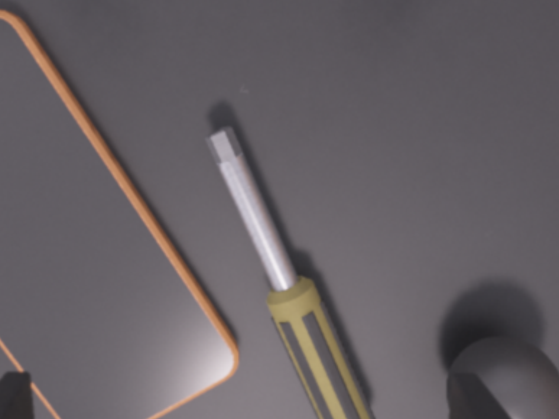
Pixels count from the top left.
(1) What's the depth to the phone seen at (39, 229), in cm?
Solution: 24.5 cm.
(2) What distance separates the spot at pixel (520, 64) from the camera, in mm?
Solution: 244 mm.
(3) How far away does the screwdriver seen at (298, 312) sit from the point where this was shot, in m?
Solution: 0.244 m.
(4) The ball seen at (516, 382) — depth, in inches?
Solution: 9.2 in.
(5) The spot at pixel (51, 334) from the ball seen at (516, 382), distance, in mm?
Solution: 162 mm.
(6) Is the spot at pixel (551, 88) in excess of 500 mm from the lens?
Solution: No.
